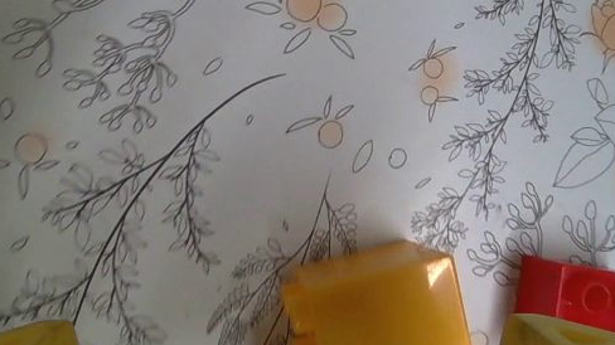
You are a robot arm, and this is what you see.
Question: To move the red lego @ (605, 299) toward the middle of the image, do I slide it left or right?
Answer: left

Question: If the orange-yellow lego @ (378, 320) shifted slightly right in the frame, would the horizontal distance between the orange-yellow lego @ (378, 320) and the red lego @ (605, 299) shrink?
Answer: yes

